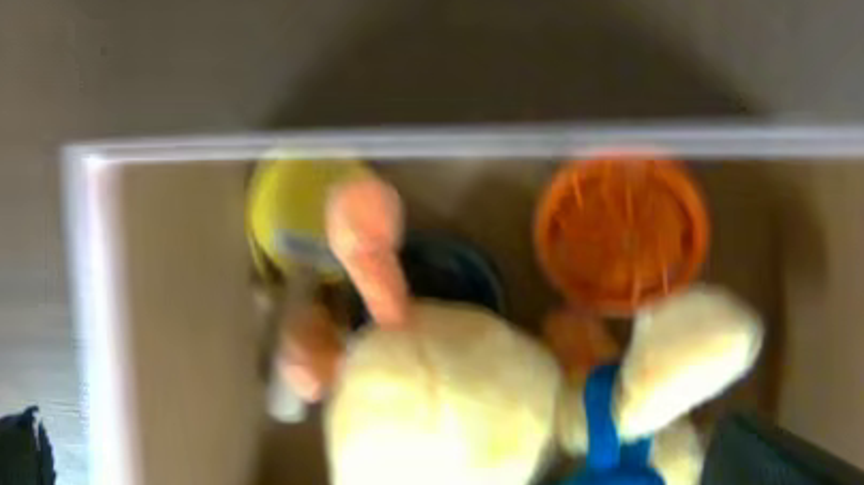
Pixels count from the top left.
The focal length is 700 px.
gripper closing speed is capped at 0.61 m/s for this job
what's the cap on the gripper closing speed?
0.61 m/s
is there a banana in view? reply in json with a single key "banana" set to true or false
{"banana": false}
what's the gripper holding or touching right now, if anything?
nothing that i can see
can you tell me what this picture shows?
a blurry view from above of a pale-edged box or drawer with a cream plush toy, a round orange item, a yellow item and a dark round item inside.
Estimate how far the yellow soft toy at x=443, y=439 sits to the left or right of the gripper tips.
Around 16 mm right.
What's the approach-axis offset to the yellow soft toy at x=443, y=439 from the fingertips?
58 mm in the pointing direction.
